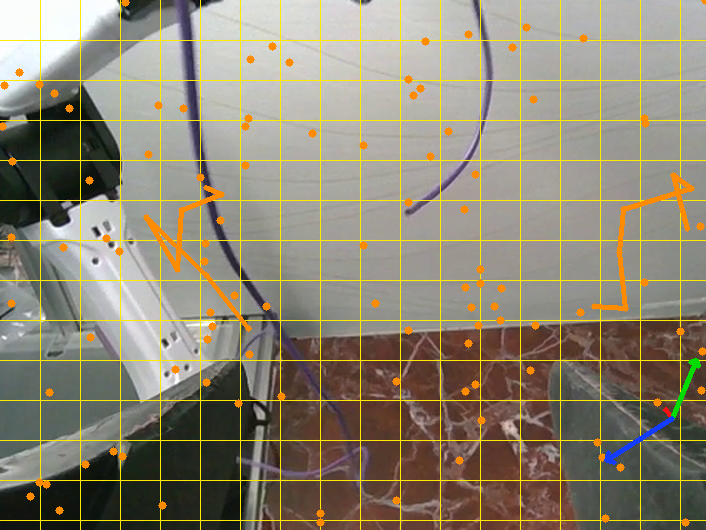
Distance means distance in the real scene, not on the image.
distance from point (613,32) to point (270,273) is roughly 535 mm
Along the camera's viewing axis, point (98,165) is 460 mm out.
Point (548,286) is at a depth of 848 mm.
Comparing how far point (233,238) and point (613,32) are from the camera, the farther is point (233,238).
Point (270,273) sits 826 mm from the camera.
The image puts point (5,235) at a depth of 1067 mm.
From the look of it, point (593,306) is 874 mm from the camera.
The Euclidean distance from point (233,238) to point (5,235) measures 531 mm.
